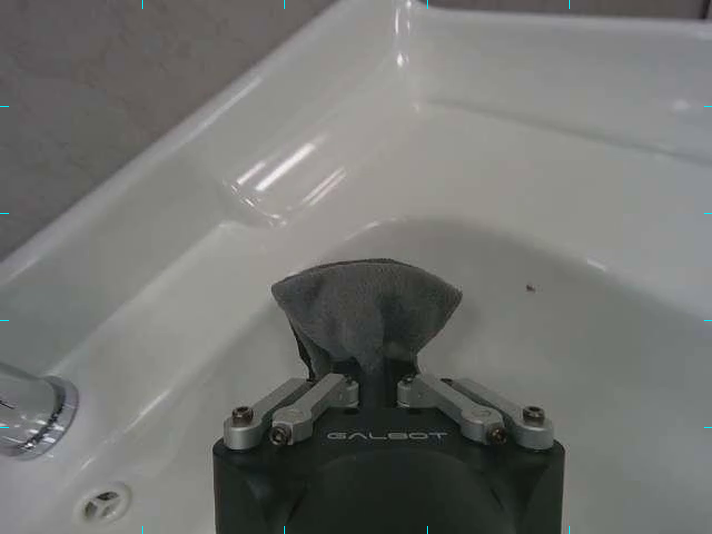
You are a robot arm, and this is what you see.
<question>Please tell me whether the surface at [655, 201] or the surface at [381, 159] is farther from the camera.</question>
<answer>the surface at [381, 159]</answer>
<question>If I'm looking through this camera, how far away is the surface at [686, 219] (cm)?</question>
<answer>~21.3 centimeters</answer>
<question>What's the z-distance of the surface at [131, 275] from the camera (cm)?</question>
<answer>~31.7 centimeters</answer>
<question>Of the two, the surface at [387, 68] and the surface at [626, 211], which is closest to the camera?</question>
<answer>the surface at [626, 211]</answer>
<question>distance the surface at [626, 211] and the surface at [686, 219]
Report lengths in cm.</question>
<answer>~2.6 centimeters</answer>
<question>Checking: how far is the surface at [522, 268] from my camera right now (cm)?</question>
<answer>~24.2 centimeters</answer>
